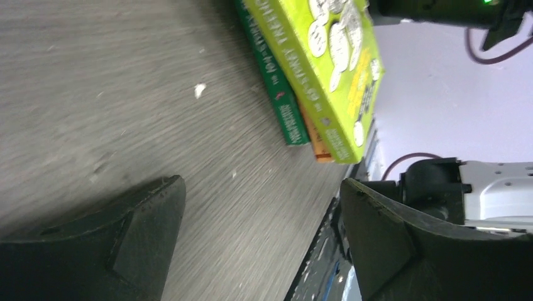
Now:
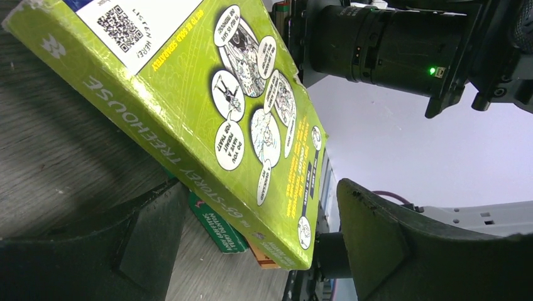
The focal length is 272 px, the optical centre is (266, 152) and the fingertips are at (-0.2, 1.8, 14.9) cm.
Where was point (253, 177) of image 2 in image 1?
[328, 70]
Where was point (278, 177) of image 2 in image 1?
[344, 81]
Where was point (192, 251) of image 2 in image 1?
[267, 135]
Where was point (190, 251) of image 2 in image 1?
[266, 134]
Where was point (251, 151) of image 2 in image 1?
[328, 51]
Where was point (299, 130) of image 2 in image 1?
[362, 56]
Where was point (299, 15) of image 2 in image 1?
out of view
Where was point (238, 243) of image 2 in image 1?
[303, 136]
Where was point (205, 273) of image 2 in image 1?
[274, 155]
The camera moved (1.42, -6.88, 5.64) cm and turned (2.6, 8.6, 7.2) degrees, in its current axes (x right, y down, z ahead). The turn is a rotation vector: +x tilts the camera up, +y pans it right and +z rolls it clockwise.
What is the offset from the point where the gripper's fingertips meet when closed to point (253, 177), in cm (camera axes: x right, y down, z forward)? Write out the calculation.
Same point in image 1: (328, 70)
Lens distortion: small
Without the rotation = (328, 70) rotated by (-2.6, -8.6, -7.2) degrees = (276, 80)
Parallax in y = 80 − 177 = -97 px
Pixels from centre = 80 − 152 = -72 px
Depth = (focal length × move down − pixels from centre × move ahead) ÷ parallax = (272 × (-6.88) − (-72) × 5.64) ÷ (-97) = (-1871.36 − (-406.08)) ÷ (-97) = -1465.28 ÷ (-97) = 15.1 cm
Right of the camera = (x − centre x) × depth ÷ focal length = (253 − 266) × 15.1 ÷ 272 = -0.7 cm
Down from the camera = (y − centre y) × depth ÷ focal length = (177 − 152) × 15.1 ÷ 272 = 1.4 cm
Offset = (right, down, depth) − fingertips = (-0.7, 1.4, 15.1) − (-0.2, 1.8, 14.9) = (-0.5, -0.4, 0.2) cm
Would the fingertips close on that exact spot? yes
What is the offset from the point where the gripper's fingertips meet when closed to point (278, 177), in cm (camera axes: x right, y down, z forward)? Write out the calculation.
Same point in image 1: (344, 81)
Lens distortion: small
Without the rotation = (344, 81) rotated by (-2.6, -8.6, -7.2) degrees = (293, 90)
Parallax in y = 90 − 177 = -87 px
Pixels from centre = 90 − 152 = -62 px
Depth = (focal length × move down − pixels from centre × move ahead) ÷ parallax = (272 × (-6.88) − (-62) × 5.64) ÷ (-87) = (-1871.36 − (-349.68)) ÷ (-87) = -1521.68 ÷ (-87) = 17.5 cm
Right of the camera = (x − centre x) × depth ÷ focal length = (278 − 266) × 17.5 ÷ 272 = 0.8 cm
Down from the camera = (y − centre y) × depth ÷ focal length = (177 − 152) × 17.5 ÷ 272 = 1.6 cm
Offset = (right, down, depth) − fingertips = (0.8, 1.6, 17.5) − (-0.2, 1.8, 14.9) = (1.0, -0.2, 2.6) cm
Would the fingertips close on that exact spot? no
